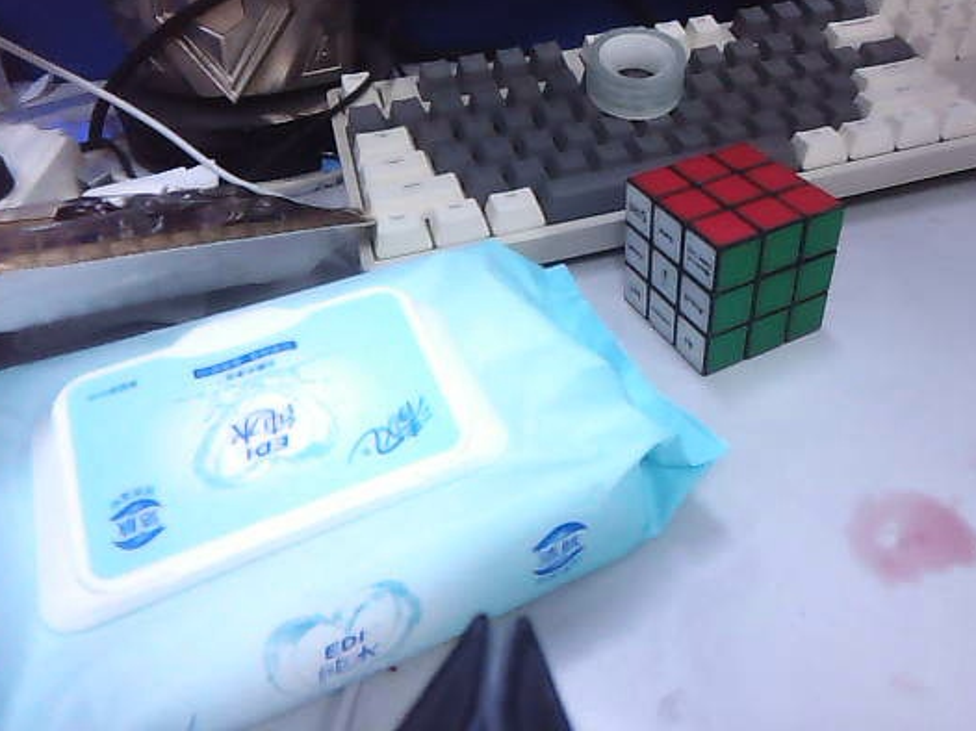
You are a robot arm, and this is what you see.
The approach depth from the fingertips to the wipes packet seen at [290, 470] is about 9 centimetres.
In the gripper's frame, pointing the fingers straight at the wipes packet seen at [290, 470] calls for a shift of 6 centimetres left and 6 centimetres down.
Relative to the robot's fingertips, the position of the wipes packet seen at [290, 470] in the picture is higher.
